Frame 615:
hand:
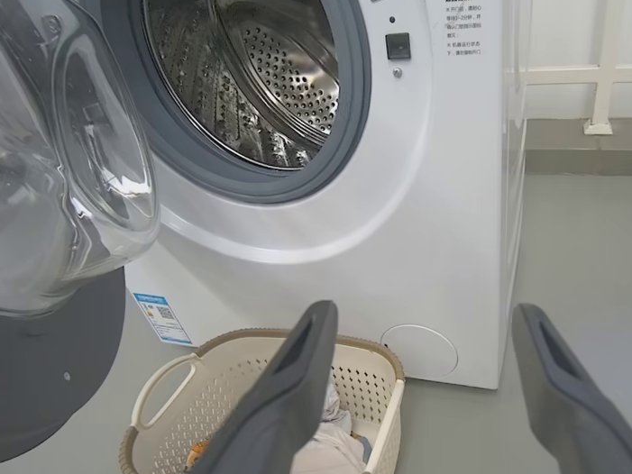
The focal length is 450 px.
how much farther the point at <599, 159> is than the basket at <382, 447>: 57.4 centimeters
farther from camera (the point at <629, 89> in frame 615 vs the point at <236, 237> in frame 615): The point at <629, 89> in frame 615
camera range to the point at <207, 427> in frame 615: 58.3 centimeters
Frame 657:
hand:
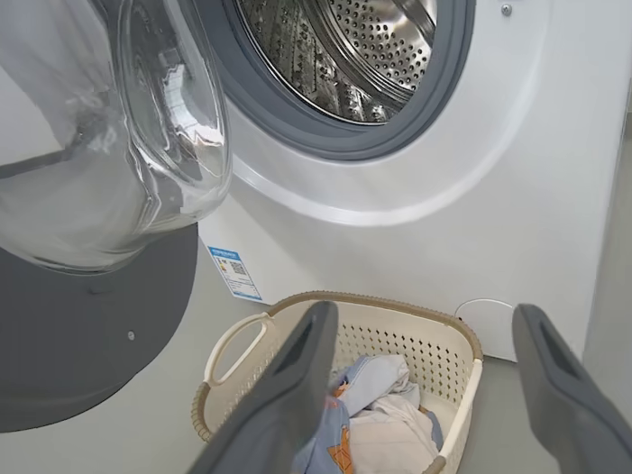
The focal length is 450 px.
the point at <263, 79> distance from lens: 54.6 centimeters
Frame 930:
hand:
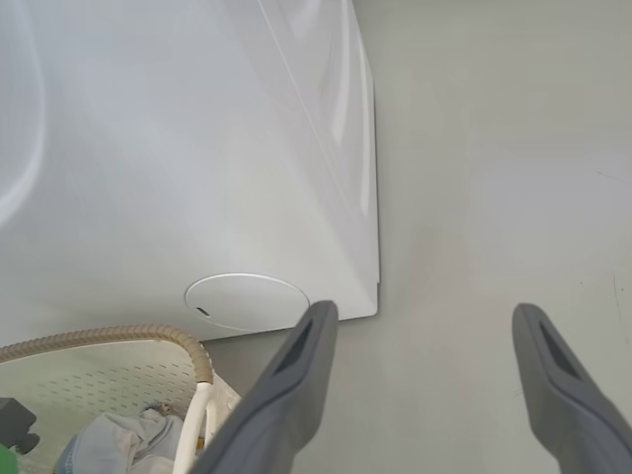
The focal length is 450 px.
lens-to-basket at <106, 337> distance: 38.3 centimeters
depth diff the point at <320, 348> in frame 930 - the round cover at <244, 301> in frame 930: -32.2 centimeters
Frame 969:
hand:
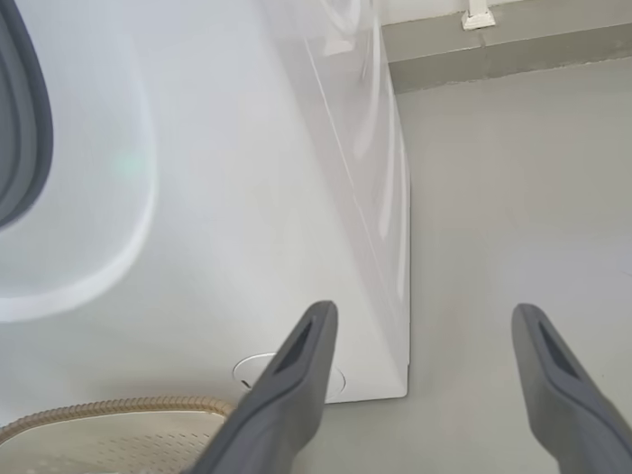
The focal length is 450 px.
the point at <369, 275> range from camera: 33.0 centimeters
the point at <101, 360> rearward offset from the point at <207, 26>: 23.2 centimeters
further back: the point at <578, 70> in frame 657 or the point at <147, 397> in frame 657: The point at <147, 397> in frame 657
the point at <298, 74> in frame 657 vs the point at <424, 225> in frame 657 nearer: The point at <424, 225> in frame 657
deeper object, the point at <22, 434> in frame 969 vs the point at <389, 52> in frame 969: The point at <389, 52> in frame 969
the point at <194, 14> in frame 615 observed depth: 59.9 centimeters
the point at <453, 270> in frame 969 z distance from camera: 55.6 centimeters
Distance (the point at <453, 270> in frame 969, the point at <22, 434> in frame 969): 46.0 centimeters
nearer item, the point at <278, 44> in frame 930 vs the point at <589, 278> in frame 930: The point at <278, 44> in frame 930
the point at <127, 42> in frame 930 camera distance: 22.2 centimeters
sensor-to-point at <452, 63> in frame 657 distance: 36.4 centimeters
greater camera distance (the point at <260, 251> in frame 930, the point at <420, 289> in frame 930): The point at <420, 289> in frame 930
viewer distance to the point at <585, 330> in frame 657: 42.7 centimeters
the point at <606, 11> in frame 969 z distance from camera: 81.2 centimeters
